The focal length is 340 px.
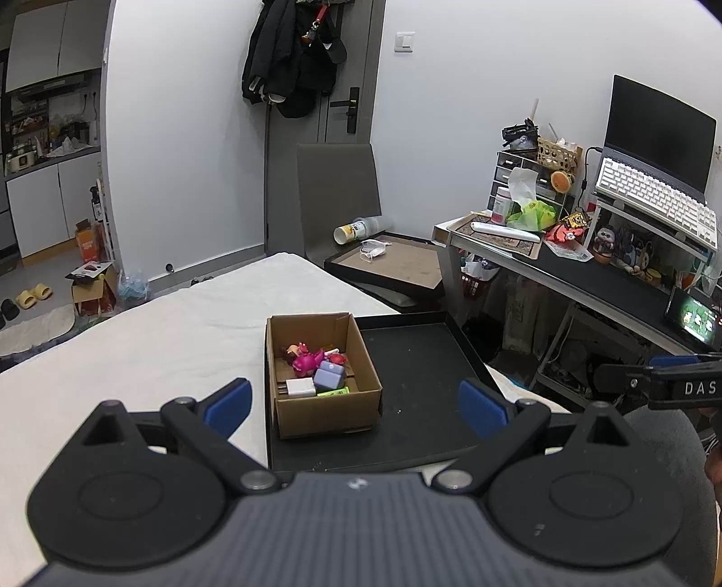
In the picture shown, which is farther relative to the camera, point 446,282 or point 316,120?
point 316,120

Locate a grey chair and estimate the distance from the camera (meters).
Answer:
(339,199), 1.160 meters

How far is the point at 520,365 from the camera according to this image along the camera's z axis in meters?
1.151

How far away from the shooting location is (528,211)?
26.19 inches

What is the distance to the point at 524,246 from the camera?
634 millimetres

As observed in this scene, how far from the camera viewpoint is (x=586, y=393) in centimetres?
81.7

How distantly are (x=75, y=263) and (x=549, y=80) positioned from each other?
106.57 inches

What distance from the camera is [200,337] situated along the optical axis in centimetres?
65.1

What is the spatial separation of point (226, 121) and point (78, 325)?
1.275 metres

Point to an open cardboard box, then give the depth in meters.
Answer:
(323, 398), 0.431 meters

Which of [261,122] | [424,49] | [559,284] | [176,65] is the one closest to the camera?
[559,284]

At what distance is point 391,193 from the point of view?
127.2cm

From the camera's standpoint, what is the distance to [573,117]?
0.695 metres

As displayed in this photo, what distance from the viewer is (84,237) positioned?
1589 mm

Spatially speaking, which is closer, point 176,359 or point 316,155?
point 176,359

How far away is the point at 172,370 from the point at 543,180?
96.5cm

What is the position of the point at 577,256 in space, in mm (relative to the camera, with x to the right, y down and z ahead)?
(506, -103, 643)

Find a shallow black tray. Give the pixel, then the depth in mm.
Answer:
[424,384], 593 mm

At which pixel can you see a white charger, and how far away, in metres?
(299,387), 0.530 metres

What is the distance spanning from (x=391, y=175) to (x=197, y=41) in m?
1.167

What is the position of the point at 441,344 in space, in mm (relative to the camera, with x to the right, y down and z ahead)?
(182, 91, 693)
